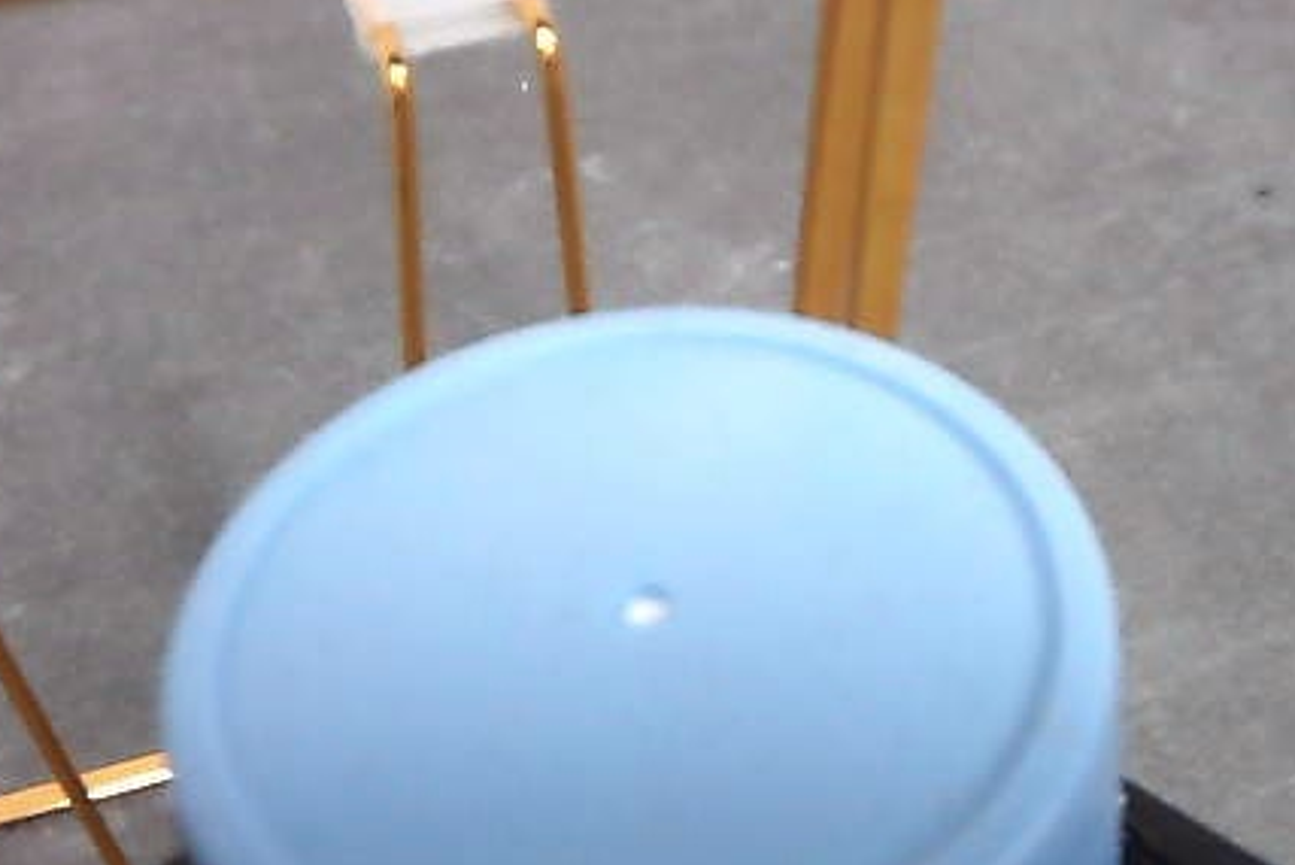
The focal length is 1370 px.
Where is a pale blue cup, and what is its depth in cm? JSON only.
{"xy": [644, 684], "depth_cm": 8.0}
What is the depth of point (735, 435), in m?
0.092
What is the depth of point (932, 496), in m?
0.088
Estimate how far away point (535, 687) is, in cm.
8.1
